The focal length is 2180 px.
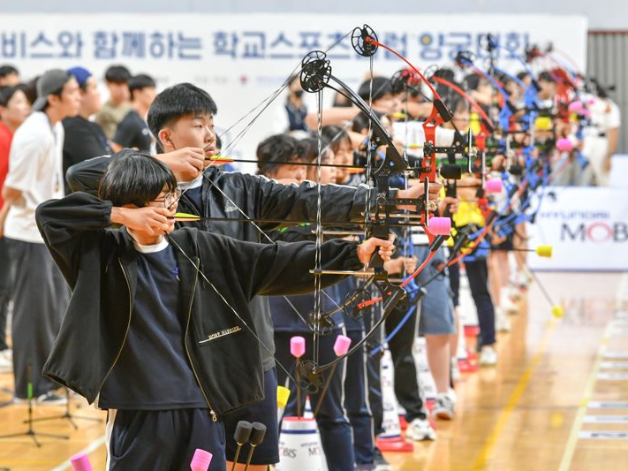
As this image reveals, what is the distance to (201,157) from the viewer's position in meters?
5.60

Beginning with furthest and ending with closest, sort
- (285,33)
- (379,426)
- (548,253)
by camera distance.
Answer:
1. (285,33)
2. (379,426)
3. (548,253)

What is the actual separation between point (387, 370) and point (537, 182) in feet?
9.42

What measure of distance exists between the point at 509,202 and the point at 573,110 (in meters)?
3.23

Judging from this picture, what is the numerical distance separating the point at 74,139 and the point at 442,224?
6.52 metres

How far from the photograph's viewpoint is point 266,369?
6.34 metres

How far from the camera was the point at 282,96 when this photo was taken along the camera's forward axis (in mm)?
20445

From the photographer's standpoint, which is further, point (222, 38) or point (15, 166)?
point (222, 38)

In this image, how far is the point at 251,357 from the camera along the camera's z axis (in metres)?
5.44

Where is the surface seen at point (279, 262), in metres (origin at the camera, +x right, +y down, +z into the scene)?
(-0.09, 0.07, 5.43)

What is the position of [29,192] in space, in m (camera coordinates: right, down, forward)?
(-1.47, -0.22, 11.24)

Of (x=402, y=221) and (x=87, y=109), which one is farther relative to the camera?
(x=87, y=109)

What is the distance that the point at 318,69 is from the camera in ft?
18.4

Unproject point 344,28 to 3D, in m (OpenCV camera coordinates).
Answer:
(0.32, -2.14, 22.57)

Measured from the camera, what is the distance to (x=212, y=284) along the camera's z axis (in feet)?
17.6

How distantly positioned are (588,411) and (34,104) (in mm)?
3338

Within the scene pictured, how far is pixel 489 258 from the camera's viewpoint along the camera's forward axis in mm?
15531

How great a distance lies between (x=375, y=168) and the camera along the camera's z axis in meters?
6.14

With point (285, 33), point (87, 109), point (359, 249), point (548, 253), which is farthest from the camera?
point (285, 33)

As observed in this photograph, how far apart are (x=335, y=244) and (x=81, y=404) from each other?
6.55 m

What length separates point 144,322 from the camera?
5.21 m

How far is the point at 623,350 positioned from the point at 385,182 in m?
9.13

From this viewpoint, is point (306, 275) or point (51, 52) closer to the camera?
point (306, 275)
